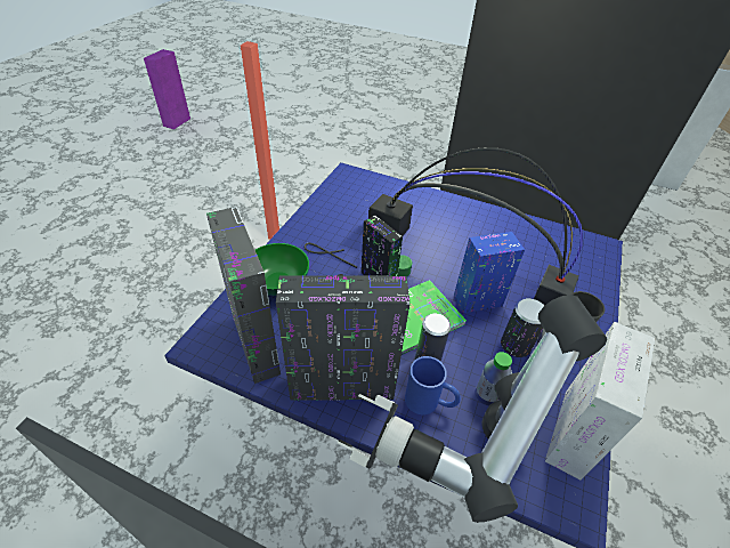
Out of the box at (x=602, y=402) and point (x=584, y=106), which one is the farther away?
Point (x=584, y=106)
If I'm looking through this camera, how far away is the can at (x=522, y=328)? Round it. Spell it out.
Three feet
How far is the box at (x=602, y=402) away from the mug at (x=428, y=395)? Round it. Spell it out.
One foot
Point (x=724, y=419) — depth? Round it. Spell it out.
Six feet
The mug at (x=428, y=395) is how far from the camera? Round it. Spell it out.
Three feet
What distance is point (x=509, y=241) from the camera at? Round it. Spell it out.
Three feet
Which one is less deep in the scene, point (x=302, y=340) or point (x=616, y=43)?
Point (x=302, y=340)
